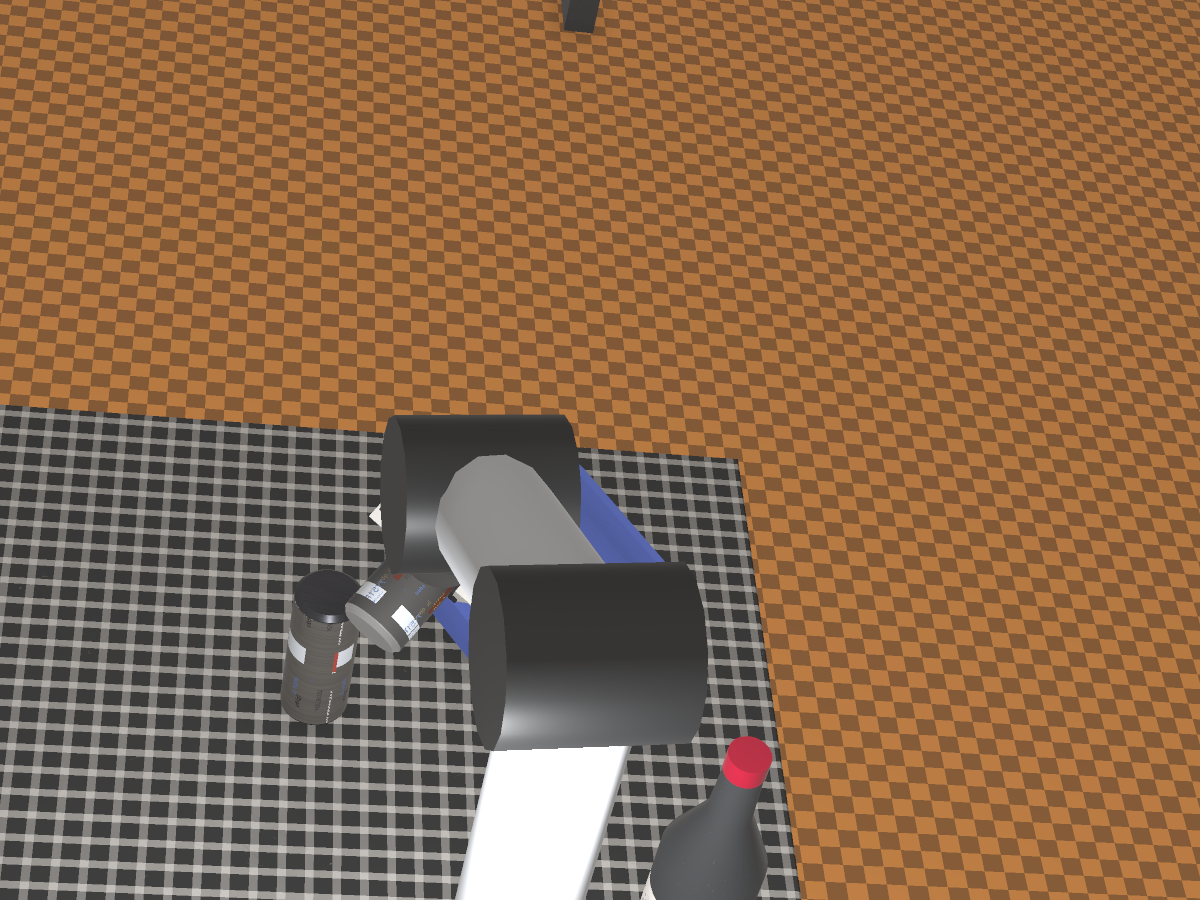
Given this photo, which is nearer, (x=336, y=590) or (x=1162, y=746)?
(x=336, y=590)

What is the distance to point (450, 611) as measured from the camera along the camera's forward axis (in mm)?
2038

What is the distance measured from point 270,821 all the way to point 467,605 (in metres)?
0.274

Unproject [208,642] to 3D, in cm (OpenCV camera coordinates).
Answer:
(-31.4, 15.5, 200.4)

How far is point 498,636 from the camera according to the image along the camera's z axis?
4.424ft

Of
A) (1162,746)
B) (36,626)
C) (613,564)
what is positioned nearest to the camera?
(613,564)

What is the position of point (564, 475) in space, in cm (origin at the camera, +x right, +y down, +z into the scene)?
(-2.3, 1.6, 158.5)

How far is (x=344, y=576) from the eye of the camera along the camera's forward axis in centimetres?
190.1

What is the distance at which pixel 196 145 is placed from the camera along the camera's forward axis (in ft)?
12.592

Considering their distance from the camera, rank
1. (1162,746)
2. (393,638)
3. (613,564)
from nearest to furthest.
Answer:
(613,564), (393,638), (1162,746)

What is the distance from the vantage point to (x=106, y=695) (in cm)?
195.1

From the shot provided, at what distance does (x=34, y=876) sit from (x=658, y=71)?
2.584 metres

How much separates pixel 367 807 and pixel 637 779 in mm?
219

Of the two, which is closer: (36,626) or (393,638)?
(393,638)

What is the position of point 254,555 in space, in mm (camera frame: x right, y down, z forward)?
(-287, 88, 2076)

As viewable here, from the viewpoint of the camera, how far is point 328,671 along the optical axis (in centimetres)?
191.5

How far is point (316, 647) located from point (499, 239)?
197.6 cm

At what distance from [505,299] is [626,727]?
7.852ft

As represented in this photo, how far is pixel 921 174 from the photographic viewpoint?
4108mm

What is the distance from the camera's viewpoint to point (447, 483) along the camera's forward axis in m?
1.565

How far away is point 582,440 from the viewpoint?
3544 millimetres

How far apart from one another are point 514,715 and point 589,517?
83.2 centimetres

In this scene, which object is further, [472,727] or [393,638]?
[472,727]
